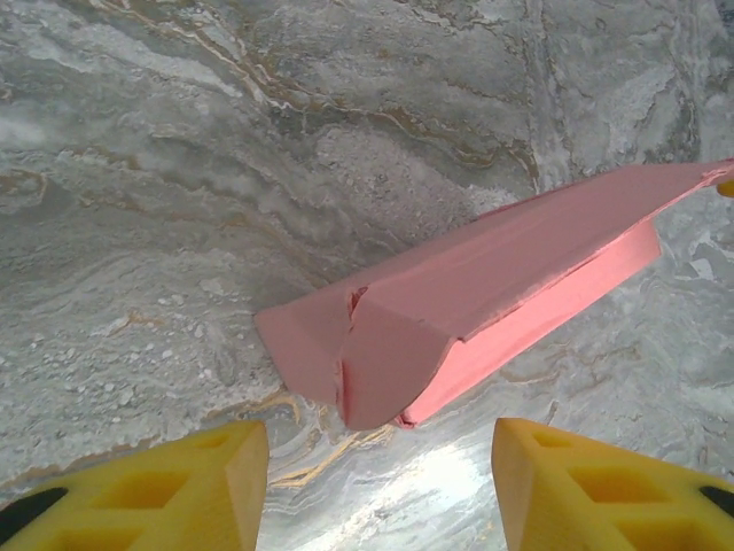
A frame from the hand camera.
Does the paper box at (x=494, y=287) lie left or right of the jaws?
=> right
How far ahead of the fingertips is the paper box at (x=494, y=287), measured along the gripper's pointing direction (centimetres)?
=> about 3.1cm
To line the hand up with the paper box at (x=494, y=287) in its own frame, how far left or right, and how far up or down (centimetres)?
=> right 2.9cm / up 2.1cm
